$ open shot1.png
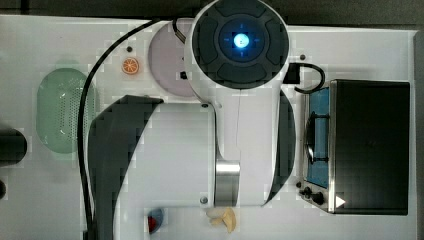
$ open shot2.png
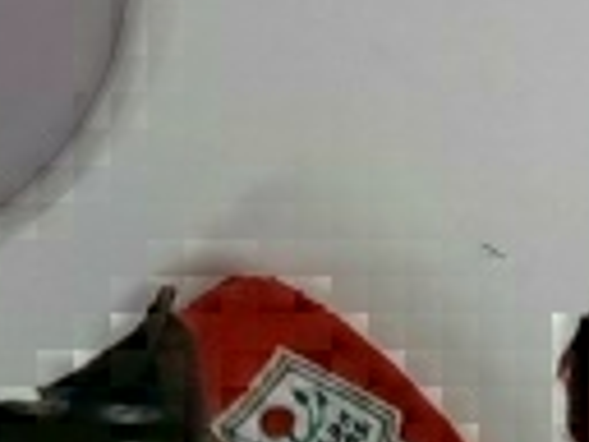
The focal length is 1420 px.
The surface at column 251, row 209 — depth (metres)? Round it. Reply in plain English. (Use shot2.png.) It's roughly 0.59 m from the lens.
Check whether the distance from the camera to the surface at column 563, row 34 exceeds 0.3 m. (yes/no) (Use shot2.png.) yes
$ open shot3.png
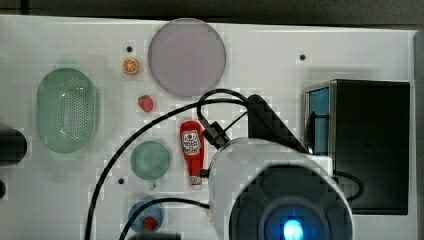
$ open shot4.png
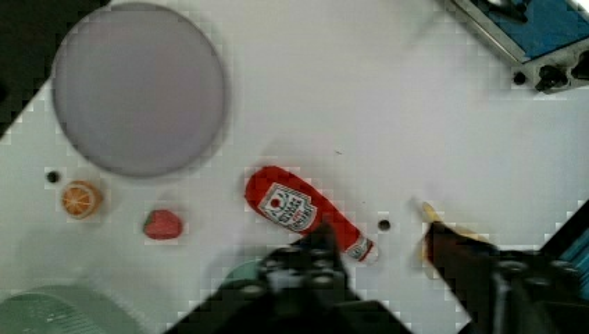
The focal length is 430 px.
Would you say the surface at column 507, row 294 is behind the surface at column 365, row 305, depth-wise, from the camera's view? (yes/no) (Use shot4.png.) yes
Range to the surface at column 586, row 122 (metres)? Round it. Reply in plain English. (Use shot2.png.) The camera is 0.62 m from the surface at column 586, row 122.
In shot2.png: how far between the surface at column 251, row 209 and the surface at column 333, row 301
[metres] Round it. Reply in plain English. ~0.05 m
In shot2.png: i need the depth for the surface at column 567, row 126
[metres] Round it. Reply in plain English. Around 0.61 m.
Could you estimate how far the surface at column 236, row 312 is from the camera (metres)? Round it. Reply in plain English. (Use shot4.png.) Depth: 0.10 m.
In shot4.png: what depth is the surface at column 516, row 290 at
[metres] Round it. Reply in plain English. I'd say 0.11 m.
